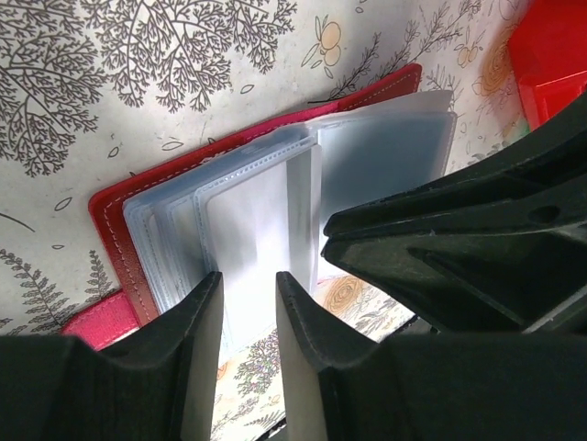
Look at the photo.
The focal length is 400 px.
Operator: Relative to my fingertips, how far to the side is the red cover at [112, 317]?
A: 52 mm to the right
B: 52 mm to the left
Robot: B
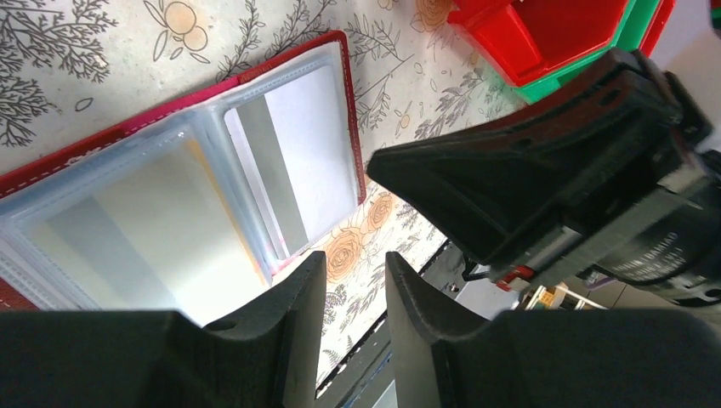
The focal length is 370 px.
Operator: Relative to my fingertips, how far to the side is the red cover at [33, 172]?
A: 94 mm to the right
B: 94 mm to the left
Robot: B
